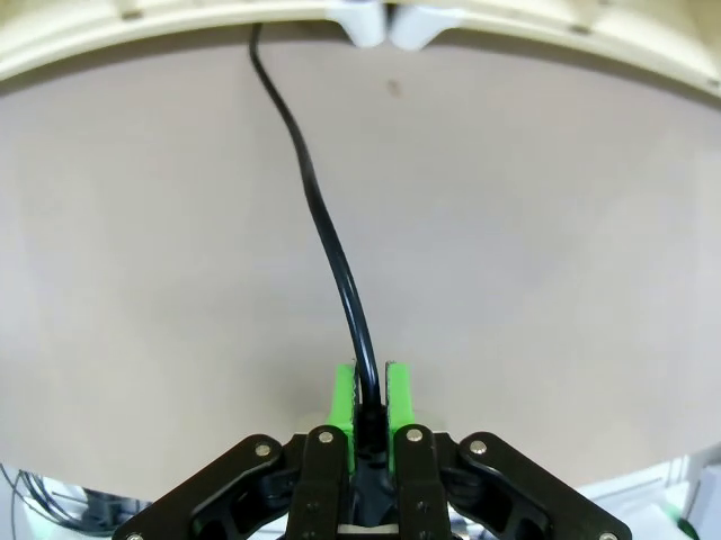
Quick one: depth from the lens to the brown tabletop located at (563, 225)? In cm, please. 31.6
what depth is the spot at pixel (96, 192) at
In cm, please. 29.7
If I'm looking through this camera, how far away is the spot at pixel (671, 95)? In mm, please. 331
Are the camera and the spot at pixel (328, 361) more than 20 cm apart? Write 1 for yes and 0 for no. 1
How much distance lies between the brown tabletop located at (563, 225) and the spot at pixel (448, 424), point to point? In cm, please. 19.2
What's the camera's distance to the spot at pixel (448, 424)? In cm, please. 30.4
